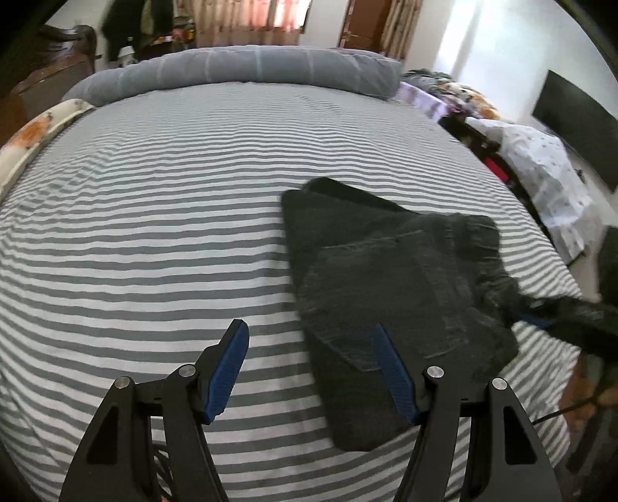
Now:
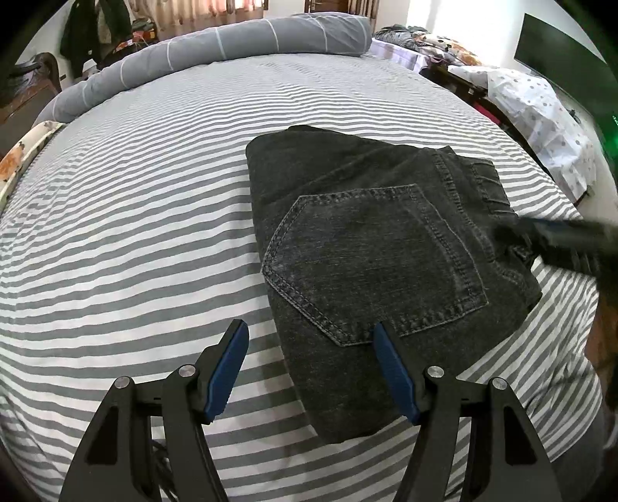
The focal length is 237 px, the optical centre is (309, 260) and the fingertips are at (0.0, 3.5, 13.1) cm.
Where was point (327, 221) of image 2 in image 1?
[347, 270]
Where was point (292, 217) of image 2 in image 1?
[319, 265]
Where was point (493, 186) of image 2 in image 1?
[491, 251]
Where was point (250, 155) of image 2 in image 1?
[286, 205]
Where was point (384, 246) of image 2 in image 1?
[391, 291]
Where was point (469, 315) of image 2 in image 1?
[453, 351]
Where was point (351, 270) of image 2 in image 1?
[363, 311]
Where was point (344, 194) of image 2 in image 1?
[362, 245]
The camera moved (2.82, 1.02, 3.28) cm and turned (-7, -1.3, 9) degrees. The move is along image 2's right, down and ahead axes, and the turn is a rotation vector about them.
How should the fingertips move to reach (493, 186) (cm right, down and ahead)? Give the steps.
Match in image 1: (491, 251)
Lens distortion: too large to triangulate
Depth ≈ 18.7 cm
Right of the camera ≈ 19.5 cm
Down from the camera ≈ -7.9 cm
From the fingertips = (right, down, depth) − fingertips = (19.5, -7.9, 18.7) − (0.0, 3.5, 13.1) = (19.5, -11.4, 5.6) cm
Would closing now pinch that exact spot? no
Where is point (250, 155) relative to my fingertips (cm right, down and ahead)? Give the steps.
Match in image 1: (286, 205)
Lens distortion: too large to triangulate
Depth ≈ 18.8 cm
Right of the camera ≈ -5.2 cm
Down from the camera ≈ -9.2 cm
From the fingertips = (right, down, depth) − fingertips = (-5.2, -9.2, 18.8) − (0.0, 3.5, 13.1) = (-5.2, -12.7, 5.7) cm
Would closing now pinch that exact spot? no
